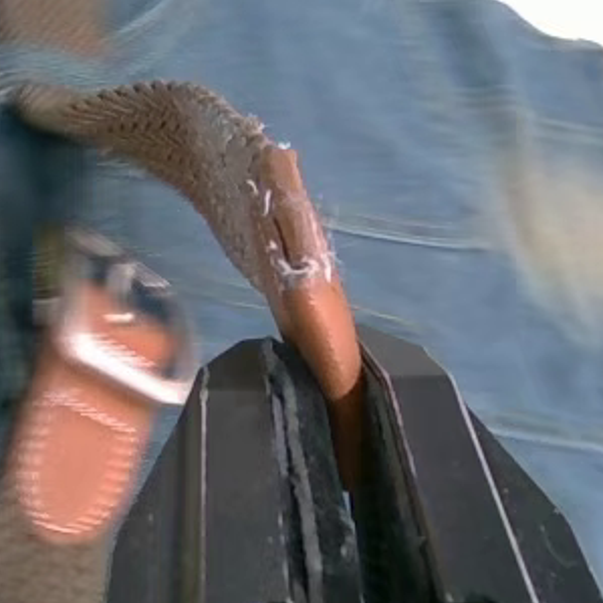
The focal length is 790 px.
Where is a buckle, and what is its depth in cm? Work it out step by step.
Pixel: (99, 265)
Edge pixels: (61, 287), (195, 354)
Apparent span = √((195 - 61)² + (354 - 287)²) = 150 px
Actual span ≈ 3.8 cm
Depth = focal length × actual span / apparent span = 790 × 3.8 / 150 = 20.0 cm
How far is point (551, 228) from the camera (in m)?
0.40
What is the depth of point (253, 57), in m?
0.30
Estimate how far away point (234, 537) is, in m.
0.06
